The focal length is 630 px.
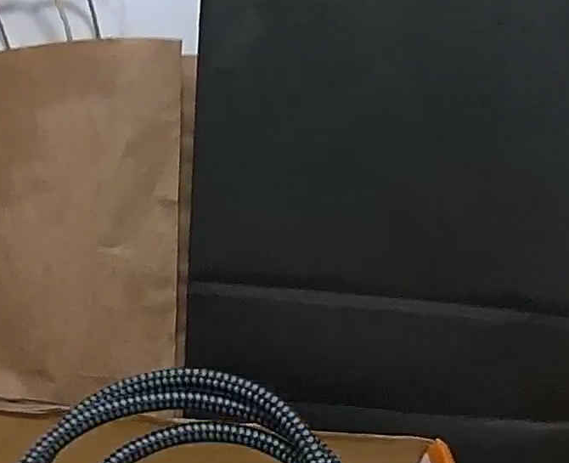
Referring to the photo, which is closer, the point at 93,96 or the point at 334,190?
the point at 334,190

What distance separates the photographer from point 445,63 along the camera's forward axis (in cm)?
31.7

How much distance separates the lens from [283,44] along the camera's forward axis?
0.321m

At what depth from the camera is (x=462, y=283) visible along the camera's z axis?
12.96 inches

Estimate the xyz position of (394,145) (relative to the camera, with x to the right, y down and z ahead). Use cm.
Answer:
(5.7, -4.5, 32.4)

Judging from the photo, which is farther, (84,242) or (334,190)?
(84,242)

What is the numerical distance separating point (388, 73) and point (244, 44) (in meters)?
0.075

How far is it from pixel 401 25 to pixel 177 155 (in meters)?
0.158

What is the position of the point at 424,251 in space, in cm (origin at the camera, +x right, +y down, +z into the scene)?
(7.4, 0.9, 32.9)

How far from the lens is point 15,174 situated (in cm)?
38.3

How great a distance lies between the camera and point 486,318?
330 millimetres

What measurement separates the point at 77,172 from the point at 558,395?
0.318 m

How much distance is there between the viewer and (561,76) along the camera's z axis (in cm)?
31.1

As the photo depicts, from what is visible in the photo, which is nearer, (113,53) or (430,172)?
(430,172)

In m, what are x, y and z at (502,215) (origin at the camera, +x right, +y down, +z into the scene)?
(0.116, -0.012, 0.323)

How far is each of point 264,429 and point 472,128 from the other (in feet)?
0.733

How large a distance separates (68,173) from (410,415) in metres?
0.251

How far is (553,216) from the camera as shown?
1.051 feet

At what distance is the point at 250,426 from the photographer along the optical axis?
150 millimetres

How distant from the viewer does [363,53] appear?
1.048 feet

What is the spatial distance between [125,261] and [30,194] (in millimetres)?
77
